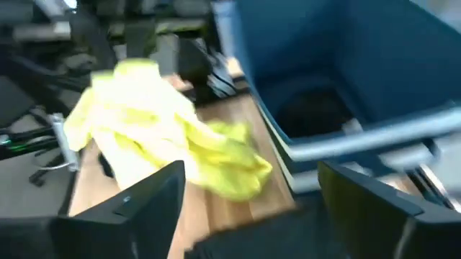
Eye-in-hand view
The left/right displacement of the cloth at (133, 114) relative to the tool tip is 10.2 centimeters left.
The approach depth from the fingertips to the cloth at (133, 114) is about 10.6 centimeters.
